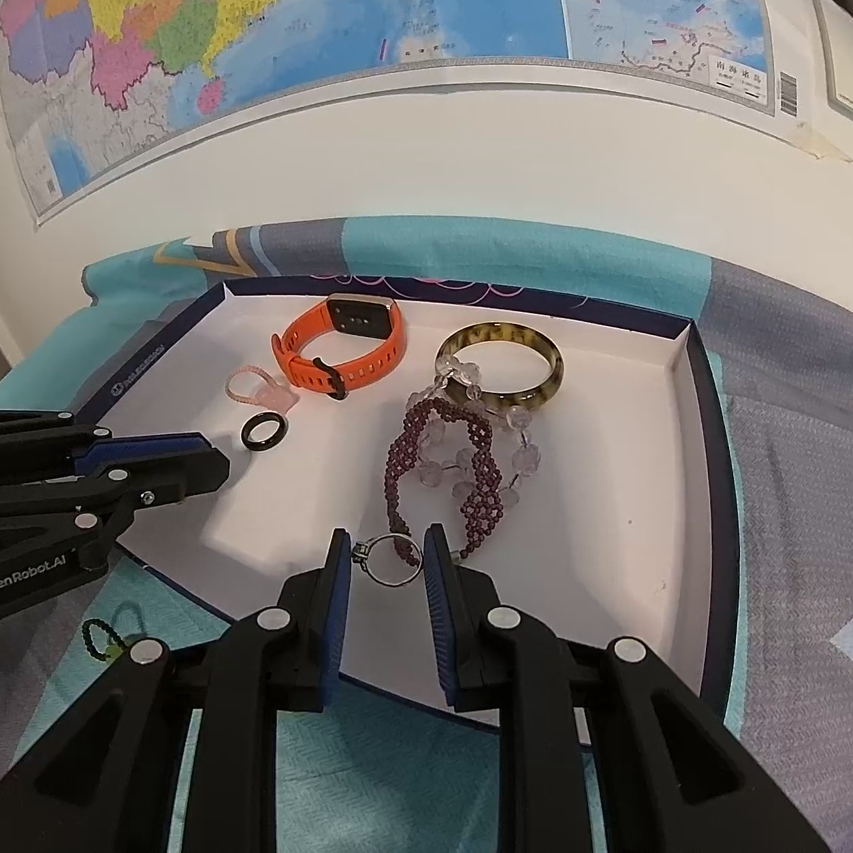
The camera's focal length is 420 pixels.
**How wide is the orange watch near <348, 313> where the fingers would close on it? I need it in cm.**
7 cm

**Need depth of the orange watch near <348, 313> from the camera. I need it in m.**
0.22 m

